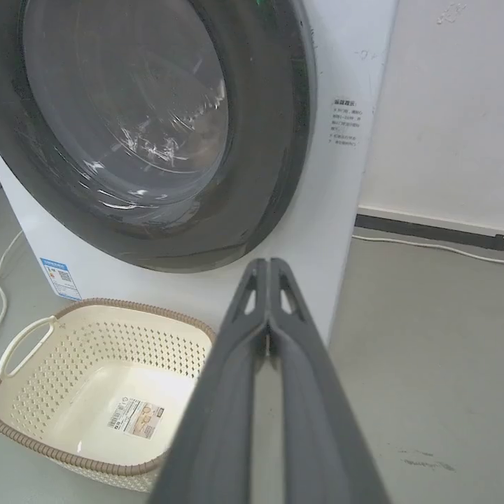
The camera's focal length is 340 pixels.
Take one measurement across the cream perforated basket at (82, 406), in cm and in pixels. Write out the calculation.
Actual span ≈ 25.0 cm
Edge pixels: (59, 463), (126, 302)
Apparent span = √((126 - 59)² + (463 - 302)²) = 174 px
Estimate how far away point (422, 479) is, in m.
0.51
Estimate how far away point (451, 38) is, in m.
0.70
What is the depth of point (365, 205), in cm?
97.9
